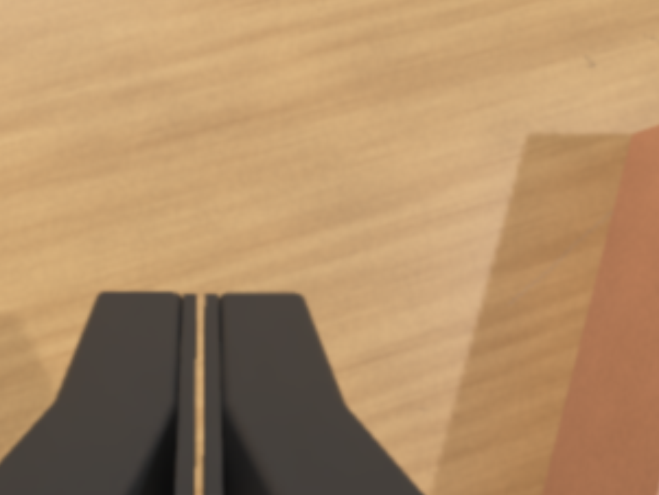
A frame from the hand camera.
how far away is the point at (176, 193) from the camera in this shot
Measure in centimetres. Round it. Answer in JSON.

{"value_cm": 14}

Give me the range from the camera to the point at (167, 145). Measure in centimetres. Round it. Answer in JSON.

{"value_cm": 14}

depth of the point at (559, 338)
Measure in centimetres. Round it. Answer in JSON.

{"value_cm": 15}

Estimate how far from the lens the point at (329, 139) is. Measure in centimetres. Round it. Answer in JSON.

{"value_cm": 15}

